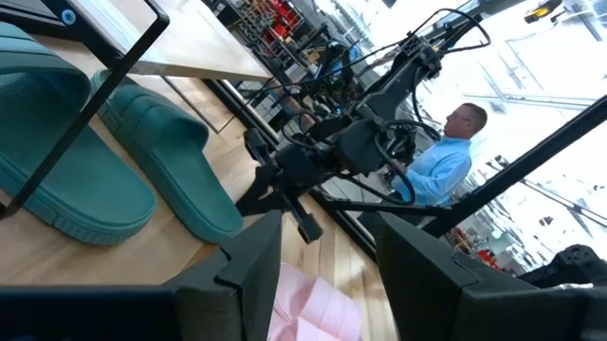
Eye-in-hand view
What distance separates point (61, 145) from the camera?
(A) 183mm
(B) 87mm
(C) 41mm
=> (A)
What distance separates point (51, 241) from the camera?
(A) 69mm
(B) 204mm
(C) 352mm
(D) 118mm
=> (B)
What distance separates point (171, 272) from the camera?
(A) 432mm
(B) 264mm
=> (B)
